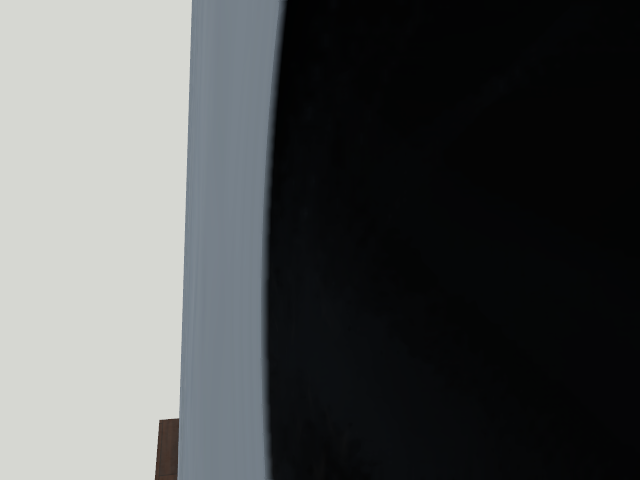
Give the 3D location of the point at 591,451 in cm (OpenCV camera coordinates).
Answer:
(5.7, 4.5, 9.4)

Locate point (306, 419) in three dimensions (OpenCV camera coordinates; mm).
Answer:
(-9, 122, 303)

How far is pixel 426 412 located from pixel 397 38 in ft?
0.49

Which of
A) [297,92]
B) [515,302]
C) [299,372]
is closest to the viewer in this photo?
[515,302]

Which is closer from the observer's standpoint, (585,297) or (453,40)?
(585,297)

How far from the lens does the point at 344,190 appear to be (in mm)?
244

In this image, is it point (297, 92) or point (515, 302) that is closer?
point (515, 302)

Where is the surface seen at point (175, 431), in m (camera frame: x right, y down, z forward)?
(-0.898, 1.190, 2.762)

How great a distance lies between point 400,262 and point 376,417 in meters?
0.07

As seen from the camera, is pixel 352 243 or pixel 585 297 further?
pixel 352 243

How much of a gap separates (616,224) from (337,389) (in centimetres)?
18.5

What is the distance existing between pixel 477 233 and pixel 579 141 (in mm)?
40

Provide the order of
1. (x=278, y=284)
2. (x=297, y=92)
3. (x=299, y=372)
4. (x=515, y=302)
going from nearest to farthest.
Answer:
1. (x=515, y=302)
2. (x=299, y=372)
3. (x=297, y=92)
4. (x=278, y=284)

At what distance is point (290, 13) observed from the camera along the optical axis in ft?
1.27

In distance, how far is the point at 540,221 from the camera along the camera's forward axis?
0.11 metres

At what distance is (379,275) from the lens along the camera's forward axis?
0.647ft

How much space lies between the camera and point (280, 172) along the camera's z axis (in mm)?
410

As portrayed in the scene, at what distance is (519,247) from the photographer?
0.379 feet

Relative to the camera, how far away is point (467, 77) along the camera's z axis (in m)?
0.14

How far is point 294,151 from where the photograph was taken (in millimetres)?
359

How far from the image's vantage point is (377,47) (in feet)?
0.68

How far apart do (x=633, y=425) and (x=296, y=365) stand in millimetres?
267
